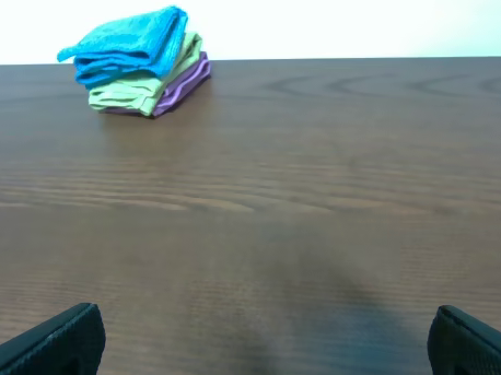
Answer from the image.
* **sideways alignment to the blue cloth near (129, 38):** 16cm to the left
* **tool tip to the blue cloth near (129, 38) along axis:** 39cm
